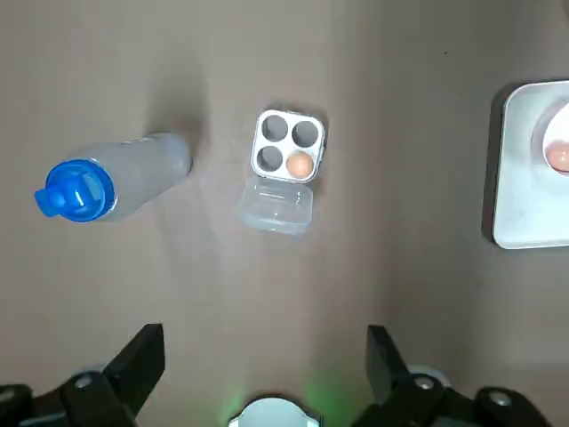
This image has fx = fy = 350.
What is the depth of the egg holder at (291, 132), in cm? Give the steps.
True size ~ 10.9 cm
Edges: (253, 140), (322, 151)
Size in pixels = sqrt((322 - 253)**2 + (151 - 140)**2) = 70 px
Depth = focal length * true size / size in pixels = 350 * 10.9 / 70 = 54.5 cm
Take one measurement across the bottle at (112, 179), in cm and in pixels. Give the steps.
True size ~ 8.6 cm
Edges: (107, 143), (119, 218)
Size in pixels = sqrt((119 - 107)**2 + (218 - 143)**2) = 76 px
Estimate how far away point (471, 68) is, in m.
0.520
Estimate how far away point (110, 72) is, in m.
0.537
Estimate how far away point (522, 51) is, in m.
0.511
